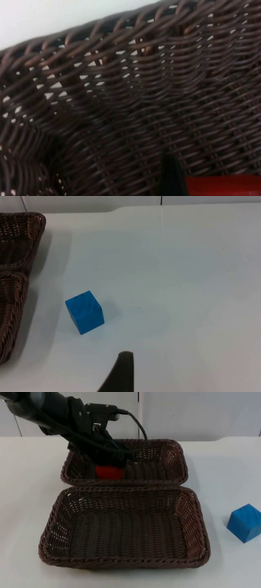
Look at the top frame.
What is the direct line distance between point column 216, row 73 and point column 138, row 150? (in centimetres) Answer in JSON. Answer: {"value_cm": 7.7}
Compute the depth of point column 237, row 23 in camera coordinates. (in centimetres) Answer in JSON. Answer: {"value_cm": 14.9}
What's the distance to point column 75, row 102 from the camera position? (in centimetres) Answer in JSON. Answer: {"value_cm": 14.9}
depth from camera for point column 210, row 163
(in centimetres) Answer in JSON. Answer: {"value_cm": 15.9}
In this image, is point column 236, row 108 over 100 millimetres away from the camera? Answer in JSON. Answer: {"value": true}
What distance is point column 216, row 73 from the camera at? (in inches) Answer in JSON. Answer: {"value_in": 7.0}
